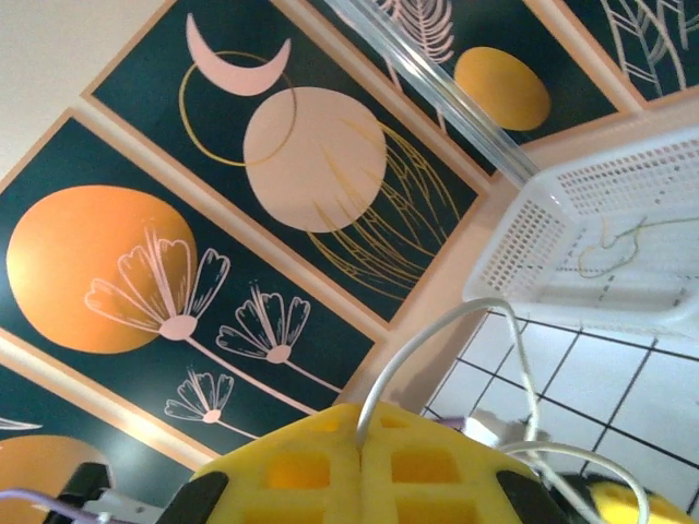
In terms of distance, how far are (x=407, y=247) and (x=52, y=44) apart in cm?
63.8

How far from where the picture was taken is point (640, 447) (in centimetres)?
42.2

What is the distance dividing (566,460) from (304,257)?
0.481 m

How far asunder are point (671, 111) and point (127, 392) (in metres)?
0.877

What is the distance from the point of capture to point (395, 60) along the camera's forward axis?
2.521 feet

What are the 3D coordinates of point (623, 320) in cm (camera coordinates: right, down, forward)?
(25.9, 5.1, 40.5)

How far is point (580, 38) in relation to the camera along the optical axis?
1.818 ft

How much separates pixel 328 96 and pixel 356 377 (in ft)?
1.644

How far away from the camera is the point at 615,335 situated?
0.522 m

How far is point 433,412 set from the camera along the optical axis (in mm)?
716

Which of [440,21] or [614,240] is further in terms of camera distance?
[440,21]

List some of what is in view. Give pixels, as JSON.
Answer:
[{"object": "pale cable", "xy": [480, 304]}]

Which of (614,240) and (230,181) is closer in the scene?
(614,240)

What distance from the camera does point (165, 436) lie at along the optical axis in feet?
2.280

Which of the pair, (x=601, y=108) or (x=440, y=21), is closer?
(x=601, y=108)

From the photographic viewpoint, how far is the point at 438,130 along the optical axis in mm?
810

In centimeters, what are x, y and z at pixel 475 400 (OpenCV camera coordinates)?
(19.2, 20.2, 65.1)

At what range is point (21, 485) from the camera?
25.11 inches
